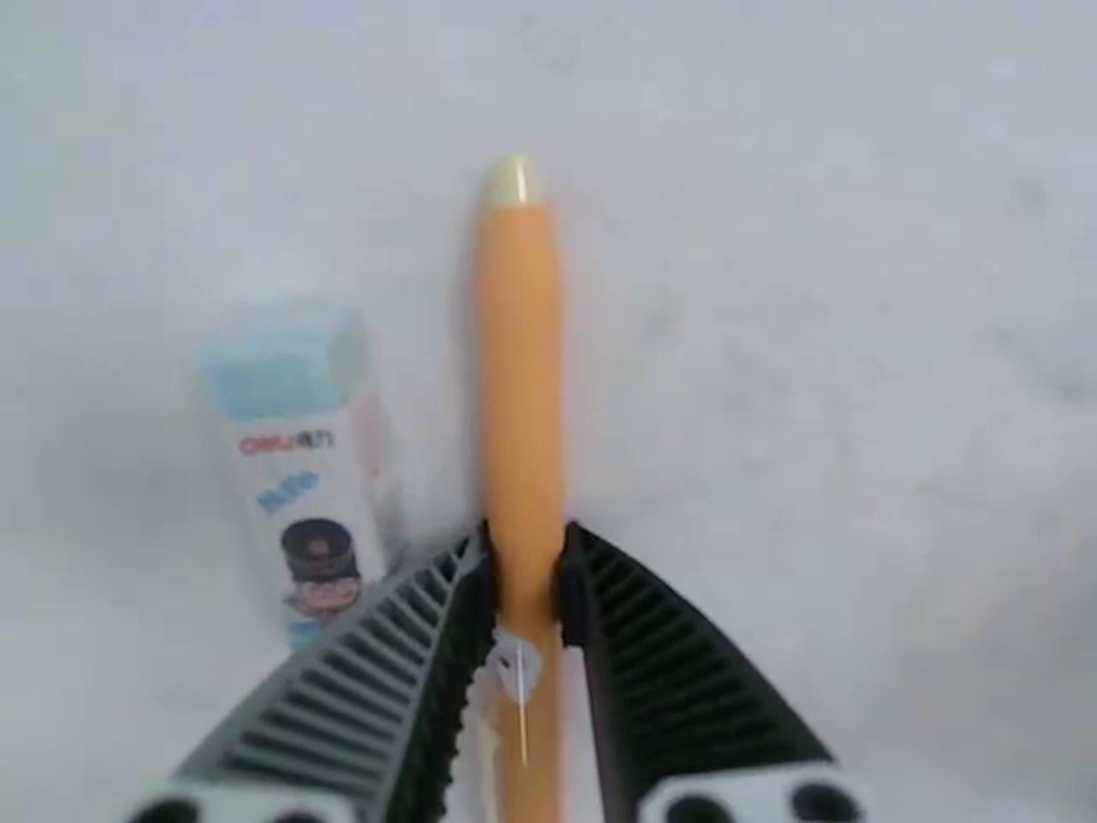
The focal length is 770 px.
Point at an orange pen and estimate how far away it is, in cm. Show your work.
Pixel: (520, 283)
Edge pixels: (485, 490), (563, 490)
Size in pixels = 563 - 485 = 78 px
Actual size ~ 1.2 cm
Distance = focal length * actual size / size in pixels = 770 * 1.2 / 78 = 11.8 cm
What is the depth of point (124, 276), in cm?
11.9
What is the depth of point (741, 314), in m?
0.120
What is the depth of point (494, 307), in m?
0.115
